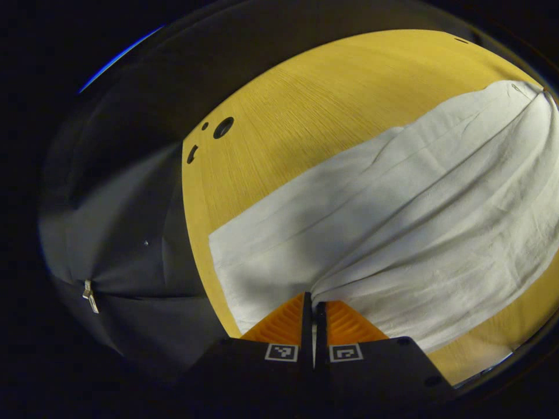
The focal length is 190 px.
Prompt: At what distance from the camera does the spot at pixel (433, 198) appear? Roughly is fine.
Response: roughly 11 centimeters

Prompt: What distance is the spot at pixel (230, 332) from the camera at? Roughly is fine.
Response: roughly 18 centimeters

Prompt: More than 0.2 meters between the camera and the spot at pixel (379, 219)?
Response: no

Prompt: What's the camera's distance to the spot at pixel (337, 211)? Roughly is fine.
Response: roughly 15 centimeters

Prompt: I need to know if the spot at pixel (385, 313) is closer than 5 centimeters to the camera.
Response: no

